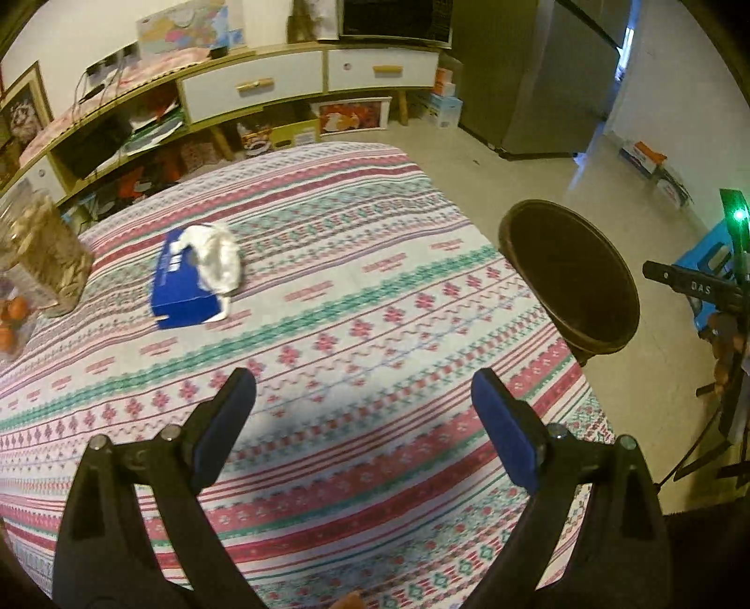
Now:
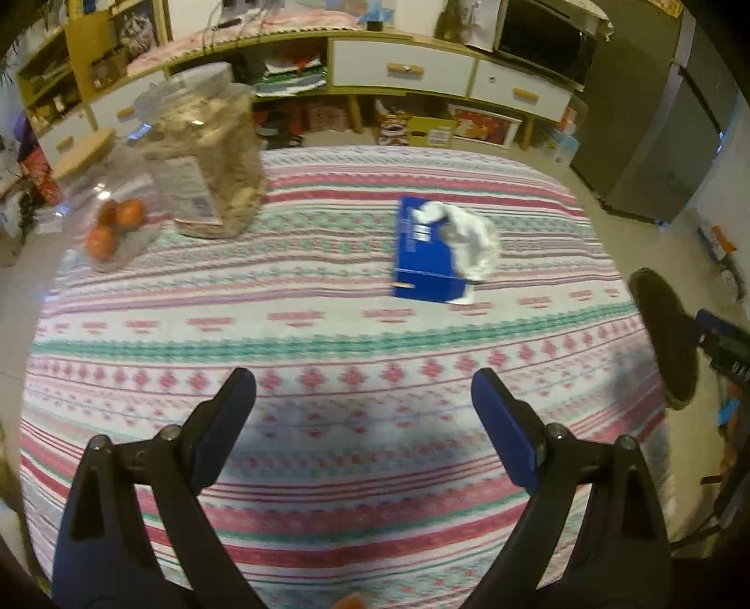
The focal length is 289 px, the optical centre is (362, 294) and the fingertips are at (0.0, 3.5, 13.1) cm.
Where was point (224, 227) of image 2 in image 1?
[62, 305]
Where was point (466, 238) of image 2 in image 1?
[203, 256]
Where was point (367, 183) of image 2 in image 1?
[159, 227]
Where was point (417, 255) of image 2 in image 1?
[169, 286]
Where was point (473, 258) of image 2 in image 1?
[217, 272]
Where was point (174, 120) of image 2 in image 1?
[3, 239]
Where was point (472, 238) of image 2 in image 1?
[209, 253]
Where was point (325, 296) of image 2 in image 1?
[117, 343]
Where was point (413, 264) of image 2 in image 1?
[165, 296]
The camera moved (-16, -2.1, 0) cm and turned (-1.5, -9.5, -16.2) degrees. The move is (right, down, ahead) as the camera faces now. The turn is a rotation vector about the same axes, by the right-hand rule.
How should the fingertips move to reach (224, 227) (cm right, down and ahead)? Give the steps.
In image 1: (62, 305)
Lens distortion: too large to triangulate
Depth ~ 23.1 cm
Right of the camera ~ -12.3 cm
Down from the camera ~ -5.9 cm
Offset = (right, down, depth) - fingertips = (-12.3, -5.9, 23.1) - (0.0, 3.5, 13.1) = (-12.3, -9.4, 10.0) cm
Would closing now pinch that exact spot? no
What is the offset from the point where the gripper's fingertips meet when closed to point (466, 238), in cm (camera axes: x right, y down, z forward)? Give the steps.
In image 1: (203, 256)
Lens distortion: too large to triangulate
Depth ~ 22.1 cm
Right of the camera ~ 8.4 cm
Down from the camera ~ -4.6 cm
Offset = (right, down, depth) - fingertips = (8.4, -4.6, 22.1) - (0.0, 3.5, 13.1) = (8.4, -8.1, 9.0) cm
Would closing now pinch that exact spot? no
